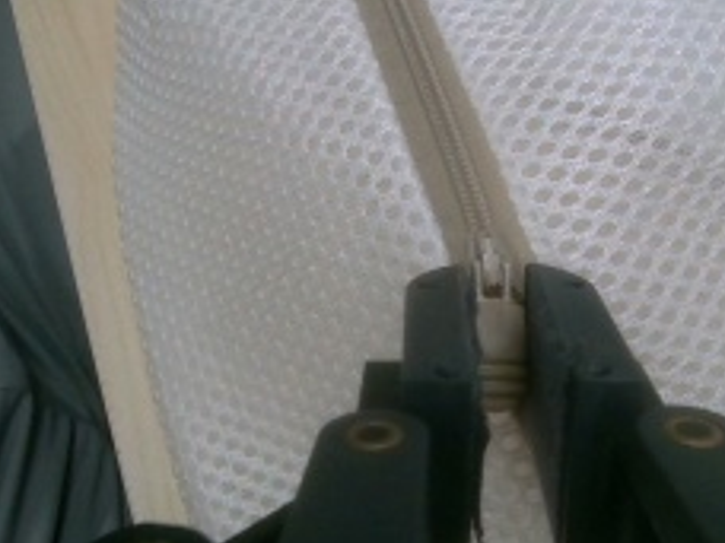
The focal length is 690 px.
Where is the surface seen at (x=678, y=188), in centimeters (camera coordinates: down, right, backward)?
(-1.5, 5.9, -12.3)

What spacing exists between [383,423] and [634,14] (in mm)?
119

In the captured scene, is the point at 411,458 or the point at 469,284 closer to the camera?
the point at 411,458

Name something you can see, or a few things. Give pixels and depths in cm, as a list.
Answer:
- zipper [411, 52]: 14.0 cm

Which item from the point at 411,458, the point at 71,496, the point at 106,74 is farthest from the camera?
the point at 71,496

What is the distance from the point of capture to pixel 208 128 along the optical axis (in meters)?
0.15

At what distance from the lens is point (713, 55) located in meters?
0.14

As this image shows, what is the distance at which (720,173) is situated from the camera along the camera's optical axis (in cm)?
12.5

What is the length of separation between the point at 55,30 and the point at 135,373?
110mm

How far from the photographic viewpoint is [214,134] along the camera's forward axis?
0.476ft

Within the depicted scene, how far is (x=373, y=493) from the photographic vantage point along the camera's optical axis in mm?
61

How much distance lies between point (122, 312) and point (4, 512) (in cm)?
9.7

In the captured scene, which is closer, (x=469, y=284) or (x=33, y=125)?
(x=469, y=284)

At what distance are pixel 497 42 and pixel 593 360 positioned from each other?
90 mm

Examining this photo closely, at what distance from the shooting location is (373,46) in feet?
0.47

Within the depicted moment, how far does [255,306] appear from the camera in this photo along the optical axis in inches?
5.14

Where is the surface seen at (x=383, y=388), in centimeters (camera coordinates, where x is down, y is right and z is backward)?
(1.4, 0.3, -8.3)

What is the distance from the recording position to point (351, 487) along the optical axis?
0.06 meters
